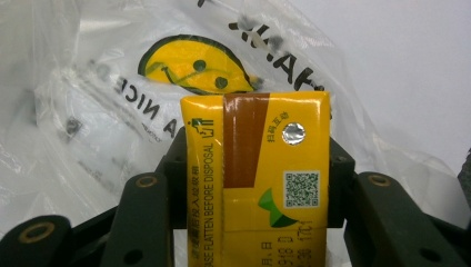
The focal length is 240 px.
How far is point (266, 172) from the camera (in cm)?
7.4
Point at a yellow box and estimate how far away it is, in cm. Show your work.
Pixel: (257, 134)
Endpoints: (188, 182), (328, 178)
Apparent span = √((328 − 188)² + (182 − 178)²) = 140 px
Actual span ≈ 4.4 cm
Depth = focal length × actual span ÷ apparent span = 240 × 4.4 ÷ 140 = 7.5 cm
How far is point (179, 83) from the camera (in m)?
0.22
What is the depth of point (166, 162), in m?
0.08
